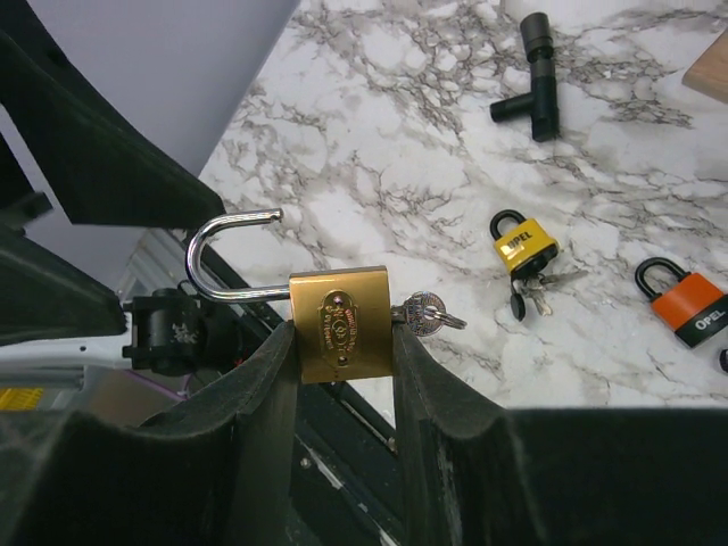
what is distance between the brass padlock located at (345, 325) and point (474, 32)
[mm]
Estimated: 478 mm.
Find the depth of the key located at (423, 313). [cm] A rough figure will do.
Close to 15 cm.
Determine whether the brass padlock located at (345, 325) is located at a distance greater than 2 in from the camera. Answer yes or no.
Yes
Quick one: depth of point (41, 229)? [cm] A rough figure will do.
63 cm, roughly.
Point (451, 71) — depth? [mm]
Roughly 503 mm.
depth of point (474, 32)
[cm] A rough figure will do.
About 50 cm.
